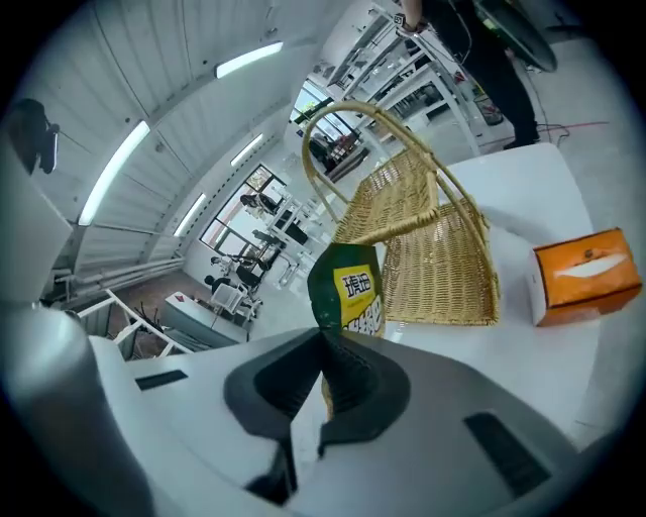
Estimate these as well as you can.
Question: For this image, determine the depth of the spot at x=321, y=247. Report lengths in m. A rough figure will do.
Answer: It's 2.2 m away.

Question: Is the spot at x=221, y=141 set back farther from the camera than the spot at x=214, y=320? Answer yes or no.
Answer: Yes.

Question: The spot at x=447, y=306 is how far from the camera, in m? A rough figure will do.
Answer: About 0.2 m from the camera.

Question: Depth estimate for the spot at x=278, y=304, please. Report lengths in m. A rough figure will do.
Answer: The spot at x=278, y=304 sits about 2.3 m away.

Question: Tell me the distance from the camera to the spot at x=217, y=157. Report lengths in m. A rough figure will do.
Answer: Roughly 2.7 m from the viewpoint.

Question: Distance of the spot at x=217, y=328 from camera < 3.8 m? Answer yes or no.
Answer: Yes.

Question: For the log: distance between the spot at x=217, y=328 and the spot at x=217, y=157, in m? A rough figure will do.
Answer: They're about 3.5 m apart.

